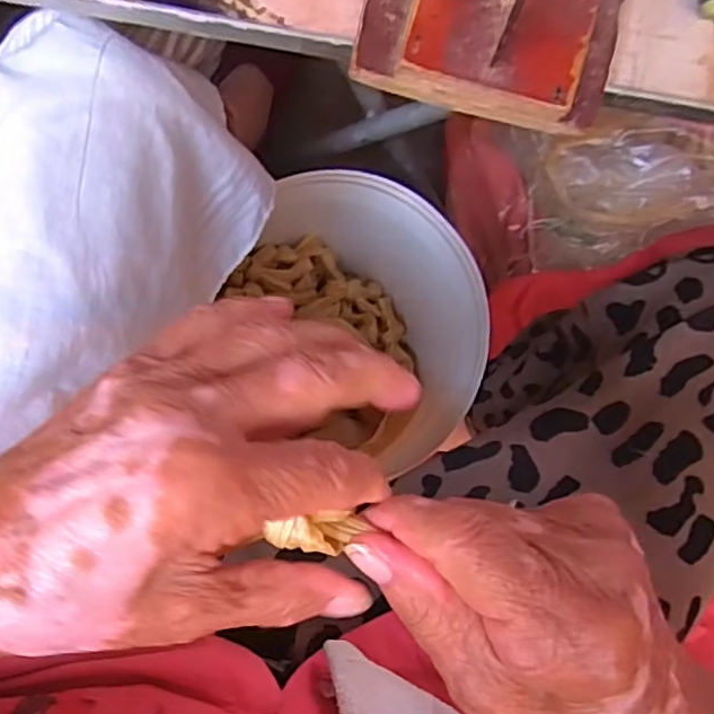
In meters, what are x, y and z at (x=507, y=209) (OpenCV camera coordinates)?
(0.163, -0.159, 0.877)

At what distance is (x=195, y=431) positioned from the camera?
15.5 cm

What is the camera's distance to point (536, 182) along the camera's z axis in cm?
89.2

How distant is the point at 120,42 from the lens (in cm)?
36.9

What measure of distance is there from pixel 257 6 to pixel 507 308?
56.1cm

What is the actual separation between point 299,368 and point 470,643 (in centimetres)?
9.1

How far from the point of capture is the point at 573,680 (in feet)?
0.528

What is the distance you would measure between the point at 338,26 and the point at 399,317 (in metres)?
0.433

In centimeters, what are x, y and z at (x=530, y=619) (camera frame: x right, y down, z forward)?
(4.1, 6.6, 16.5)

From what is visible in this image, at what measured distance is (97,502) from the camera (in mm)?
148

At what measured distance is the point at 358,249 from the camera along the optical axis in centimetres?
76.6

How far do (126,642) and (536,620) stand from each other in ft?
0.343

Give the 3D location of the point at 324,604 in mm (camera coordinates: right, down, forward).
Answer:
(-11, 74, 189)

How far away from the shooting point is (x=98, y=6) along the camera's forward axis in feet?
1.105

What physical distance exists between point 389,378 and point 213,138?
25.8 cm

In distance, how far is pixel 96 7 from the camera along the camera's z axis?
338mm

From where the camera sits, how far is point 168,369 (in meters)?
0.182
